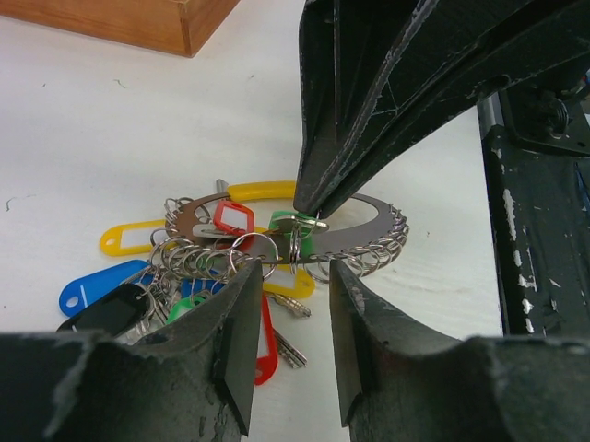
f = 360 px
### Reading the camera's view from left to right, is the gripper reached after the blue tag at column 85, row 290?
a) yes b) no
a

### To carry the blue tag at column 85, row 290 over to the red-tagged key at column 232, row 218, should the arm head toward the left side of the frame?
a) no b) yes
a

